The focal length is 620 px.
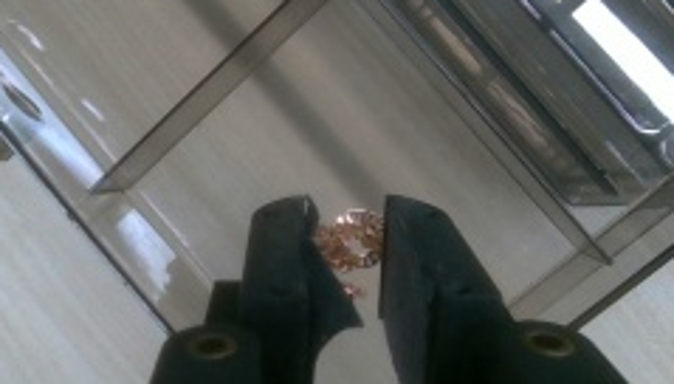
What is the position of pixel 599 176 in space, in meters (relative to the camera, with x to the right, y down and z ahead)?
(0.079, -0.005, 0.194)

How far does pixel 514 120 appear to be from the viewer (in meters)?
0.193

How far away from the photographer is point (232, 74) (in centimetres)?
19.3

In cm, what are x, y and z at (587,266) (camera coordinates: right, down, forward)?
(4.7, 1.4, 11.8)

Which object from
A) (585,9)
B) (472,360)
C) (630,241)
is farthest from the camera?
(585,9)

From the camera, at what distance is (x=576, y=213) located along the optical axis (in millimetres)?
195

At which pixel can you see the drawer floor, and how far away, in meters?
(117, 49), 0.194 meters

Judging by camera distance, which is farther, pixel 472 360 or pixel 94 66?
pixel 94 66

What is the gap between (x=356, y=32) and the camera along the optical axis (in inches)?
7.60

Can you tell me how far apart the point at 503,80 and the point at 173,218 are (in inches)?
4.42

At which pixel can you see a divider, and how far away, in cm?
(243,60), 19.3 cm

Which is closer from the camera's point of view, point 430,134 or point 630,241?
point 630,241

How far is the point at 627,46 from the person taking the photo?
19.2cm

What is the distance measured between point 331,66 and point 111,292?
0.103m

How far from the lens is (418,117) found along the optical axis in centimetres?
19.4

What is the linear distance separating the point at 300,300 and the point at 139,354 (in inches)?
5.57

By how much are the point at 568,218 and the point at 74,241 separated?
0.518 feet

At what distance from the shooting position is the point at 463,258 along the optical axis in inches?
3.47

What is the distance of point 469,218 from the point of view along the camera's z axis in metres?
0.195
